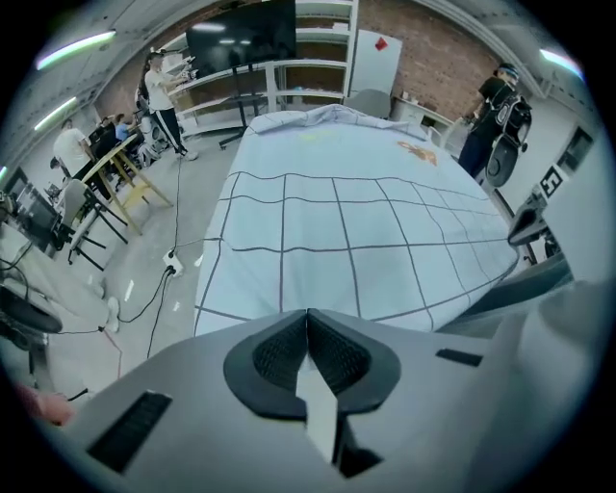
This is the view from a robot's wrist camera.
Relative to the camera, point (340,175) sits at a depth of 21 cm.
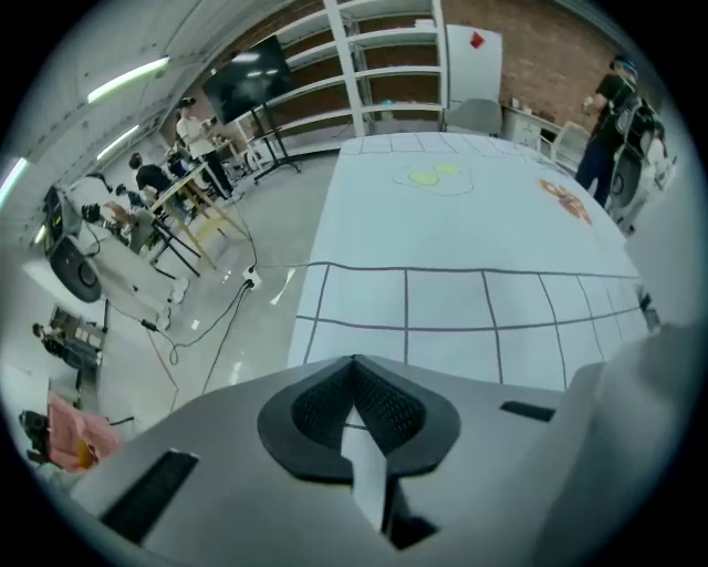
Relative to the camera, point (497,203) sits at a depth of 17 cm.
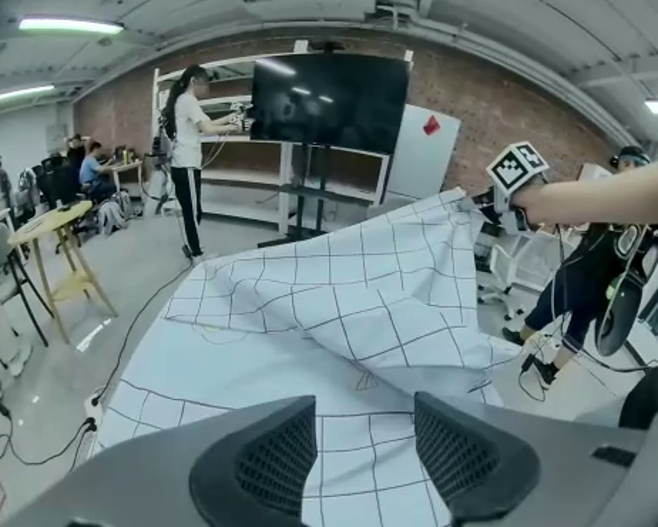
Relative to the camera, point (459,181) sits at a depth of 231 cm.
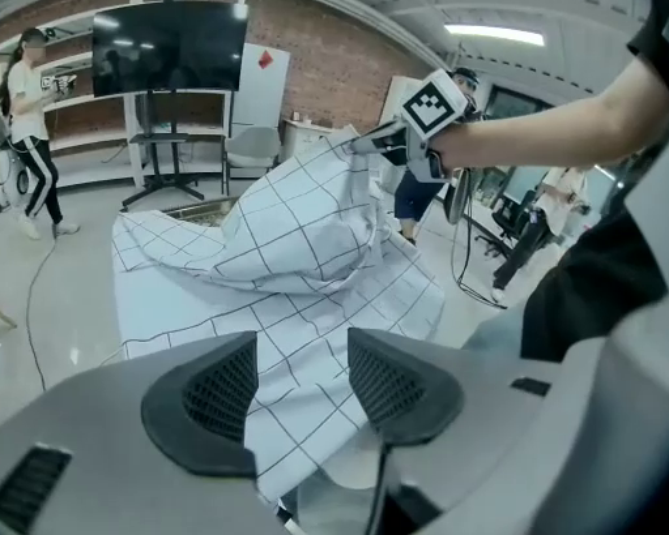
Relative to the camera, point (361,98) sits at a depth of 249 cm.
